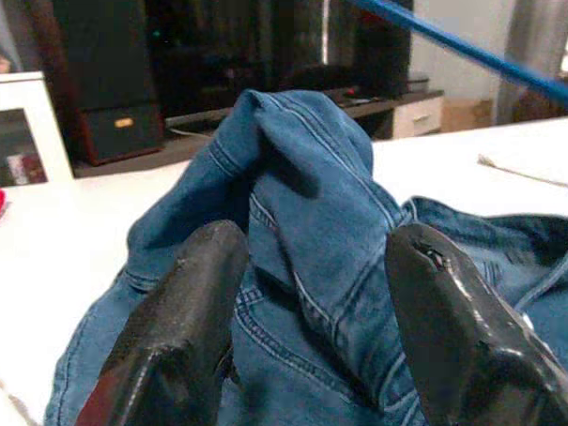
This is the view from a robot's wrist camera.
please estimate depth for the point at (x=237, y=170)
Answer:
25.4 cm.
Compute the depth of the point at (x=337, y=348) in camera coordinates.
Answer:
17.4 cm.
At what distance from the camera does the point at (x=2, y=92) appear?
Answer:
86.3 cm.
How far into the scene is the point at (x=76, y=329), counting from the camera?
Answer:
25.3 cm.
